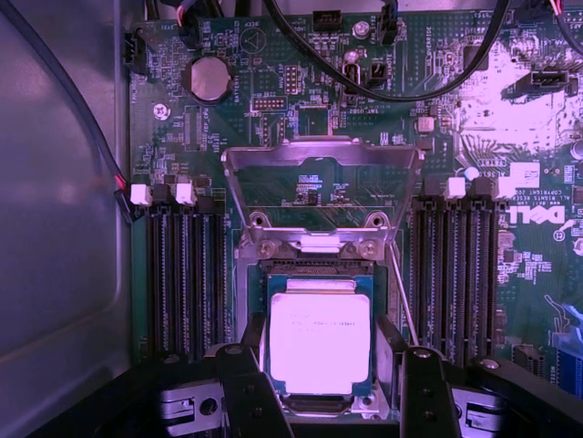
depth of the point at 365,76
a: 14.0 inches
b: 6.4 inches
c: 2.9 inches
b

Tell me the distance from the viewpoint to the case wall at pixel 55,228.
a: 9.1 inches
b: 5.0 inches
b

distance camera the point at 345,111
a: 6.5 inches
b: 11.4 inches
a

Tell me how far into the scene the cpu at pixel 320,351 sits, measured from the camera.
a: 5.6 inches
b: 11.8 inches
a

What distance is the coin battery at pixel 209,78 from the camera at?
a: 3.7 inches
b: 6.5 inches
b

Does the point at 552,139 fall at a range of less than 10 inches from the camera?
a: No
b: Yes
b

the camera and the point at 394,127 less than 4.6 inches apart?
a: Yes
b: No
b

